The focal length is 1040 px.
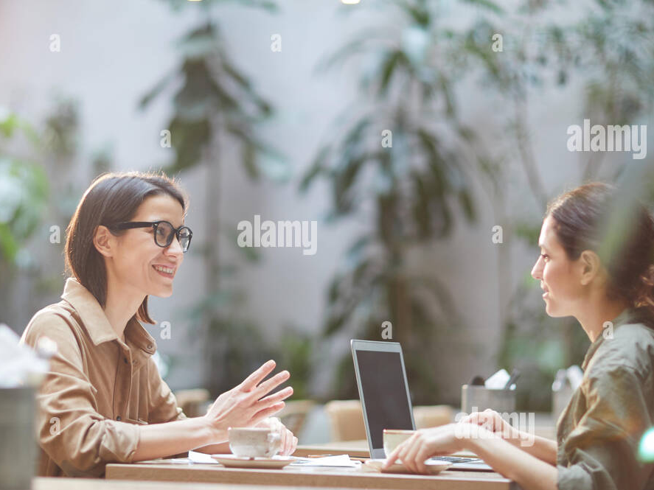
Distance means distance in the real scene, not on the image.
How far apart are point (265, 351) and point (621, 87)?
2.99m

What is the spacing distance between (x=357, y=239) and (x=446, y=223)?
2.35 feet

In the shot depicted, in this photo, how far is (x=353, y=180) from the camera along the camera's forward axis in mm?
6570

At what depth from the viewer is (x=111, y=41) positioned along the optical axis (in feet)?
26.5

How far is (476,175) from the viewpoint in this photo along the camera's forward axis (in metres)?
6.97

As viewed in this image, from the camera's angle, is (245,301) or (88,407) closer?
(88,407)

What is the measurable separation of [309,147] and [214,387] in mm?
1862

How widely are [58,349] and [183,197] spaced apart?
556 mm

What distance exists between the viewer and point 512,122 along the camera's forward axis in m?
6.46

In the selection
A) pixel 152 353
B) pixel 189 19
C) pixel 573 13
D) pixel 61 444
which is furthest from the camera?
pixel 189 19

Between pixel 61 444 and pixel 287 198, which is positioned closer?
pixel 61 444

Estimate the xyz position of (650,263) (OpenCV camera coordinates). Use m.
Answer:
(0.63, 0.04, 2.07)

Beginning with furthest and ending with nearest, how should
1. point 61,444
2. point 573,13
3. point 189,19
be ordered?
point 189,19
point 573,13
point 61,444

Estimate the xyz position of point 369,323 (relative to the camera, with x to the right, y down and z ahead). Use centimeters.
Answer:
(27, 49, 649)

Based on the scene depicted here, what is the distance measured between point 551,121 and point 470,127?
21.9 inches

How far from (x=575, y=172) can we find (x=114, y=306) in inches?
189

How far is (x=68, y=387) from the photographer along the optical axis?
1942mm

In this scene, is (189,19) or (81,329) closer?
(81,329)

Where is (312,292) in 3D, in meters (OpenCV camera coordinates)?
(-0.10, 0.34, 7.44)

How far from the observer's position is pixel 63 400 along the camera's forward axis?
1.93 metres

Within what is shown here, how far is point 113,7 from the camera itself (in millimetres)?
8085

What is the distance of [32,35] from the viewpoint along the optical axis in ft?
27.6

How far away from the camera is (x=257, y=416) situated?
82.3 inches
